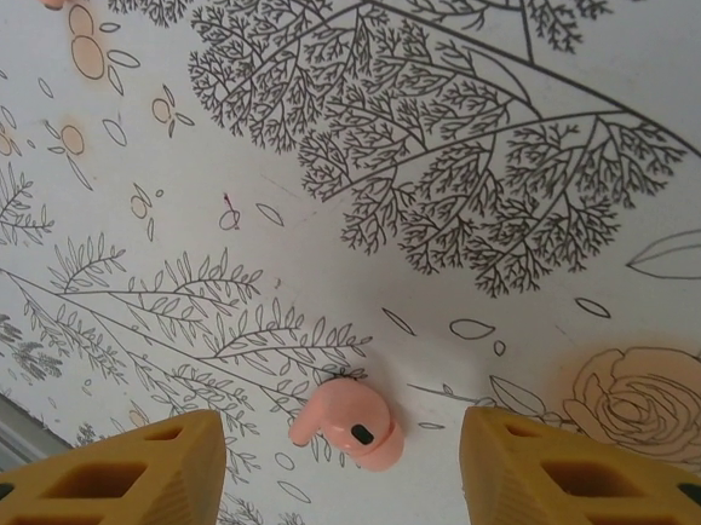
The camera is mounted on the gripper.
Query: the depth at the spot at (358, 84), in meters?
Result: approximately 0.086 m
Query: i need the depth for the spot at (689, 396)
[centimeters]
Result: approximately 8.1 cm
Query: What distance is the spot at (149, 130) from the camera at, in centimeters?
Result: approximately 11.2 cm
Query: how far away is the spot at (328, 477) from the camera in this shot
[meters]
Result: approximately 0.131 m
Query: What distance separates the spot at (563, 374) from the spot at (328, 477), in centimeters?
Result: approximately 7.3 cm
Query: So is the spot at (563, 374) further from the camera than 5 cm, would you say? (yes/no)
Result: yes
